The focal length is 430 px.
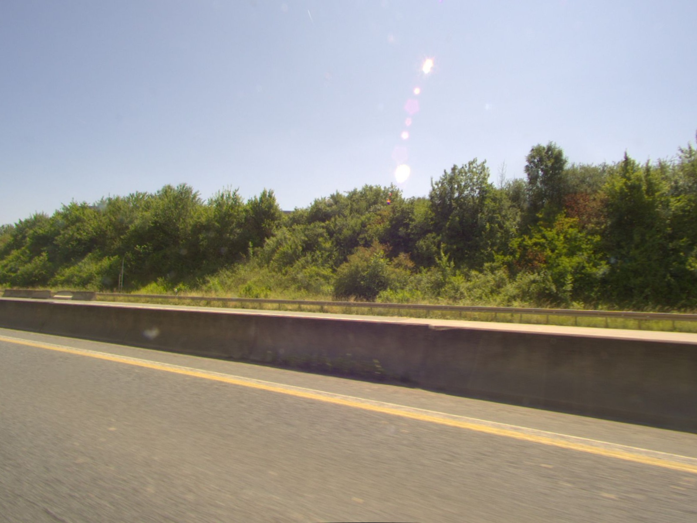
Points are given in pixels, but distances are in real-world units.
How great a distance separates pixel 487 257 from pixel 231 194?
101ft

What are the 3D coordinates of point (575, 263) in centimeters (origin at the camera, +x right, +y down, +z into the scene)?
(1365, 14, 2513)

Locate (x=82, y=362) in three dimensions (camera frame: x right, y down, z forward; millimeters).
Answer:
(-4573, 1674, 7536)

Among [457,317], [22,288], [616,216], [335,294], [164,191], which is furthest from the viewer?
[164,191]

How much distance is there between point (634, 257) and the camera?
24472mm

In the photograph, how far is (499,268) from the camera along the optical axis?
29.2 meters

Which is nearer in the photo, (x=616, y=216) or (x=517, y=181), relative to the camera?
(x=616, y=216)

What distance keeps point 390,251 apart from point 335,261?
5.82 meters

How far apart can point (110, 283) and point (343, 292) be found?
116ft

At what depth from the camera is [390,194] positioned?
4398cm

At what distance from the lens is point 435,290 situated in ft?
95.3

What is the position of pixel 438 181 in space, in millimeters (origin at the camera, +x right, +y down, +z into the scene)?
(7921, -6790, 37458)

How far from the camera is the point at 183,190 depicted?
52927mm

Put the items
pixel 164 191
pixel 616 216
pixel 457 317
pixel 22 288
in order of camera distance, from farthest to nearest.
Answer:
pixel 164 191
pixel 22 288
pixel 616 216
pixel 457 317

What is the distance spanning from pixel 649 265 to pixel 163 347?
25.2 meters

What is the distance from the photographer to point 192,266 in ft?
159

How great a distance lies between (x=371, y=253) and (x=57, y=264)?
54956mm

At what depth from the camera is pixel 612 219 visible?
83.5 feet

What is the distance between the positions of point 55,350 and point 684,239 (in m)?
31.7

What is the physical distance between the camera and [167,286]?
46.3 metres

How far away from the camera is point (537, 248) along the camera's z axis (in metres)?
27.5
